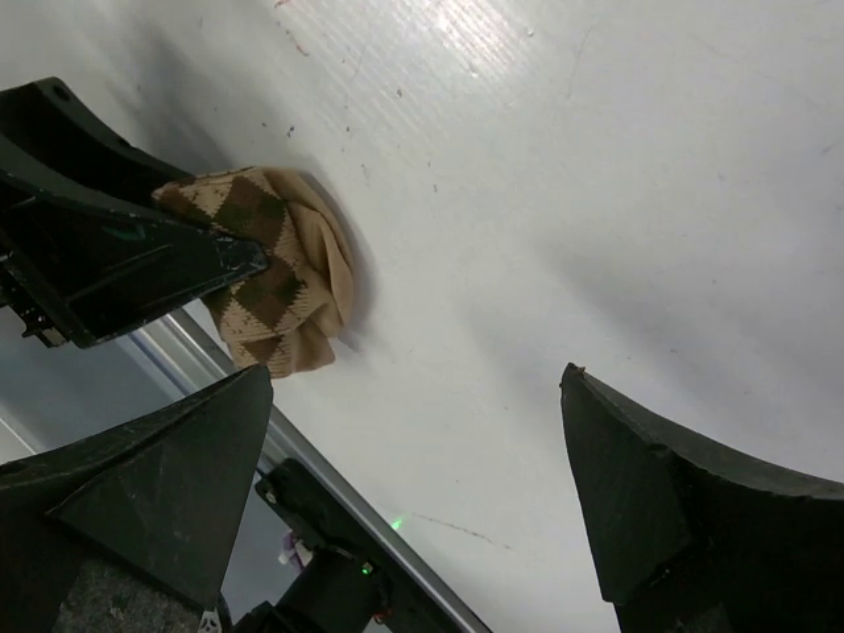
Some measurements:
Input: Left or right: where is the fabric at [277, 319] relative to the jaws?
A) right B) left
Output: B)
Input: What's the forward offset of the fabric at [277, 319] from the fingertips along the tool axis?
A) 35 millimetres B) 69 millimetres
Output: B)
